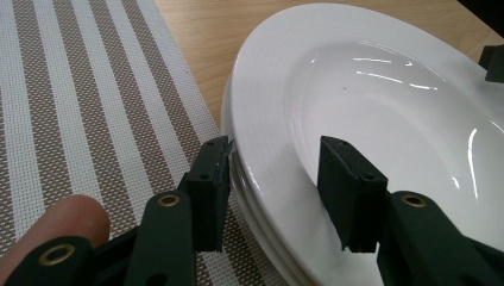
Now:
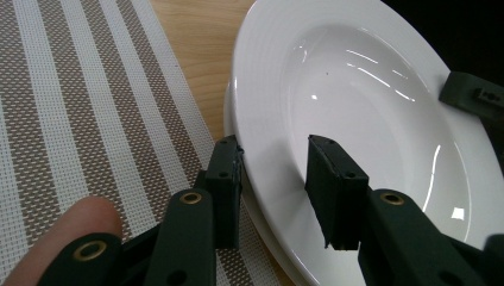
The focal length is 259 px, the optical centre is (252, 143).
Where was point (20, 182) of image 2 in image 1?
[44, 184]
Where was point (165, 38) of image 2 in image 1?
[178, 45]
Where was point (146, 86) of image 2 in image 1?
[157, 92]
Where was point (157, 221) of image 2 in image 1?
hidden
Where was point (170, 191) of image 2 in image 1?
hidden
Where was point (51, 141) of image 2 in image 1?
[70, 148]
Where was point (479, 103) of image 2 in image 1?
out of view
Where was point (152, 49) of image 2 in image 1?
[165, 57]
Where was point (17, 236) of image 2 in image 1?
hidden
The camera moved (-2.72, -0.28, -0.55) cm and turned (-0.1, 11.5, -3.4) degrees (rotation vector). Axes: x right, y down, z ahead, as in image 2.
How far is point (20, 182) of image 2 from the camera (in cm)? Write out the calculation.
In image 1: (44, 184)
Lens distortion: small
Corrected for the turn = (44, 184) rotated by (0.1, -11.5, 3.4) degrees = (-62, 176)
Shift in x = -62 - 20 = -82 px
Pixels from centre = -62 - 252 = -314 px
Depth = (focal length * move right - pixels from centre * move ahead) / shift = (259 * (-2.72) - (-314) * (-0.55)) / (-82) = (-704.48 - 172.7) / (-82) = -877.18 / (-82) = 10.7 cm
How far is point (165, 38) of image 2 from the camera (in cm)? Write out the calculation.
In image 1: (178, 45)
Lens distortion: small
Corrected for the turn = (178, 45) rotated by (0.1, -11.5, 3.4) degrees = (124, 30)
Shift in x = 124 - 165 = -41 px
Pixels from centre = 124 - 252 = -128 px
Depth = (focal length * move right - pixels from centre * move ahead) / shift = (259 * (-2.72) - (-128) * (-0.55)) / (-41) = (-704.48 - 70.4) / (-41) = -774.88 / (-41) = 18.9 cm
